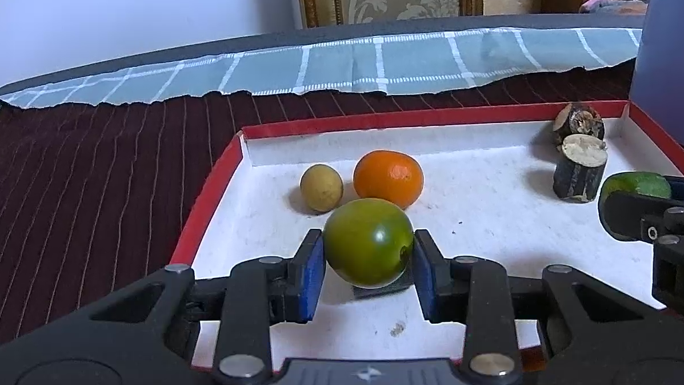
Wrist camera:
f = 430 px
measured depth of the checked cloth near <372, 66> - 49 cm
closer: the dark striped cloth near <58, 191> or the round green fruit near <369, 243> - the round green fruit
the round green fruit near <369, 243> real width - 3 cm
